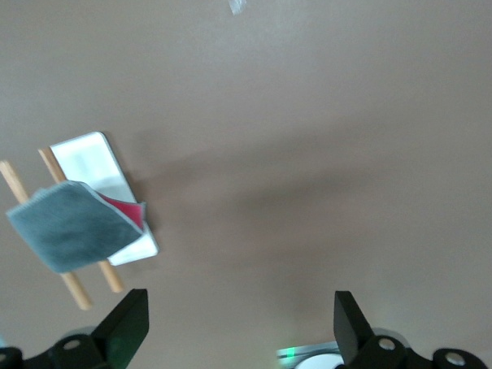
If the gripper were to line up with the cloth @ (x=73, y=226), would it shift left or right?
Left, judging by the image.
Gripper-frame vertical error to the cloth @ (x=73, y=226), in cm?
It's 3.1 centimeters down.
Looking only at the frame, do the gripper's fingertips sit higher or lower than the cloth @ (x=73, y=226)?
The gripper's fingertips are lower in the frame.
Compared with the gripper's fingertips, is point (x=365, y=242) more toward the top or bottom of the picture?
Point (x=365, y=242) is nearer the top of the picture than the gripper's fingertips.
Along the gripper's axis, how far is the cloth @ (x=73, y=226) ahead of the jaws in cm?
The cloth @ (x=73, y=226): 27.5 centimeters.
